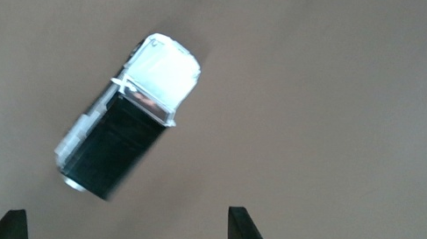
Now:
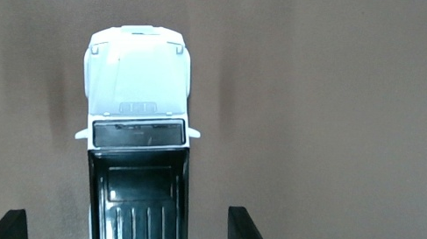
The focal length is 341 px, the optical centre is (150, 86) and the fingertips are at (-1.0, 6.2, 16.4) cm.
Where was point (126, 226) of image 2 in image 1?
[106, 146]
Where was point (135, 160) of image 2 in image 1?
[136, 113]
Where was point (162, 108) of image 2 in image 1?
[165, 98]
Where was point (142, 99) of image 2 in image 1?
[158, 86]
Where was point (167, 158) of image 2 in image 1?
[152, 123]
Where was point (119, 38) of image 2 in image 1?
[169, 46]
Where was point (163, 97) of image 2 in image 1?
[168, 93]
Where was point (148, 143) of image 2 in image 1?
[148, 109]
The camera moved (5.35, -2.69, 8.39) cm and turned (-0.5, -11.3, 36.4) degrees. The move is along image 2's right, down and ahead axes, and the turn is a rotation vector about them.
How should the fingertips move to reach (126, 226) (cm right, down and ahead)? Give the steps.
In image 1: (106, 146)
Lens distortion: small
Without the rotation = (106, 146) rotated by (0.5, 11.3, -36.4) degrees = (213, 137)
Shift in y = 137 - 226 = -89 px
Pixels from centre = 137 - 86 = 51 px
Depth = (focal length * move down - pixels from centre * move ahead) / shift = (341 * (-2.69) - 51 * 8.39) / (-89) = (-917.29 - 427.89) / (-89) = -1345.18 / (-89) = 15.1 cm
Right of the camera = (x - centre x) * depth / focal length = (126 - 150) * 15.1 / 341 = -1.1 cm
Down from the camera = (y - centre y) * depth / focal length = (226 - 86) * 15.1 / 341 = 6.2 cm
From the fingertips = (right, down, depth) - fingertips = (-1.1, 6.2, 15.1) - (-1.0, 6.2, 16.4) = (-0.1, 0.0, -1.3) cm
Between the fingers? yes
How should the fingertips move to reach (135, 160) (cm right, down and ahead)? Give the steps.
In image 1: (136, 113)
Lens distortion: small
Without the rotation = (136, 113) rotated by (0.5, 11.3, -36.4) degrees = (217, 93)
Shift in x = 217 - 135 = 82 px
Pixels from centre = 217 - 150 = 67 px
Depth = (focal length * move right - pixels from centre * move ahead) / shift = (341 * 5.35 - 67 * 8.39) / 82 = (1824.35 - 562.13) / 82 = 1262.22 / 82 = 15.4 cm
Right of the camera = (x - centre x) * depth / focal length = (135 - 150) * 15.4 / 341 = -0.7 cm
Down from the camera = (y - centre y) * depth / focal length = (160 - 86) * 15.4 / 341 = 3.3 cm
From the fingertips = (right, down, depth) - fingertips = (-0.7, 3.3, 15.4) - (-1.0, 6.2, 16.4) = (0.3, -2.9, -1.0) cm
Between the fingers? no
